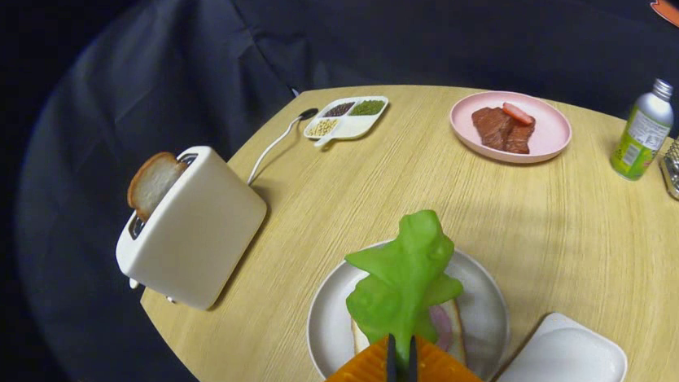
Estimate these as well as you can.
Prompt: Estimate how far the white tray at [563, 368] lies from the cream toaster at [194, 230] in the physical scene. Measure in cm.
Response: Roughly 44.2 cm.

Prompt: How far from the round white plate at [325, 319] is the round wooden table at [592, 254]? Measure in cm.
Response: Roughly 30.6 cm.

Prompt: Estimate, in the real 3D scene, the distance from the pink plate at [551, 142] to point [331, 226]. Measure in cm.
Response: Roughly 36.1 cm.

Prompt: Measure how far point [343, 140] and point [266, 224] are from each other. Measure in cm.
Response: Roughly 22.0 cm.

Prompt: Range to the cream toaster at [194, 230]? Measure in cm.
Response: Roughly 30.4 cm.

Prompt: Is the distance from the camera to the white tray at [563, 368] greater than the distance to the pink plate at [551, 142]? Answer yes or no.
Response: No.

